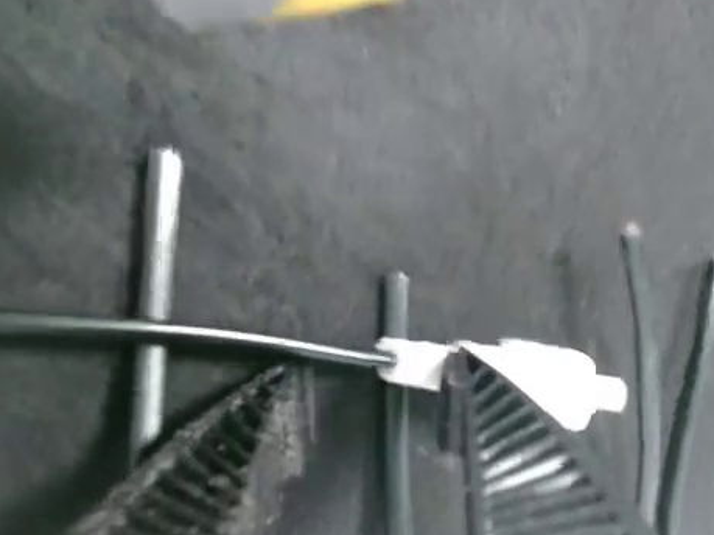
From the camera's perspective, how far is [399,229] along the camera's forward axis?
5.32 inches

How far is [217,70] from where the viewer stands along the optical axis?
0.371 feet

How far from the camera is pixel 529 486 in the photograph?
0.09m

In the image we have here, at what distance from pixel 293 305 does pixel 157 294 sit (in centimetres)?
2.5

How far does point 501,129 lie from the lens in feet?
0.49

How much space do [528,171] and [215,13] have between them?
75 mm

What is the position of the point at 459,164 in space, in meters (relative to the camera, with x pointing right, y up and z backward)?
(0.021, 0.021, -0.142)

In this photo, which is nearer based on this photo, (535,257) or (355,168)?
(355,168)

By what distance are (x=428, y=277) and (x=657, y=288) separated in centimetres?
7.7

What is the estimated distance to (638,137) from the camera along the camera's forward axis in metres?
0.17

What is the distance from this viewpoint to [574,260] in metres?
0.16

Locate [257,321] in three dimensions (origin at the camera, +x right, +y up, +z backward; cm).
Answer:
(-1.7, -0.9, -12.0)

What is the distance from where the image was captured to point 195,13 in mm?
110

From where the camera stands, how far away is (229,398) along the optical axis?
0.11 metres

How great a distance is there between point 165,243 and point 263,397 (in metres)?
0.03

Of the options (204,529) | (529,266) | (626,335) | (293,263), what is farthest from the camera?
(626,335)

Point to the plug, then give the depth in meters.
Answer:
(528, 369), 0.122 meters

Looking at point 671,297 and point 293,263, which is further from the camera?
point 671,297
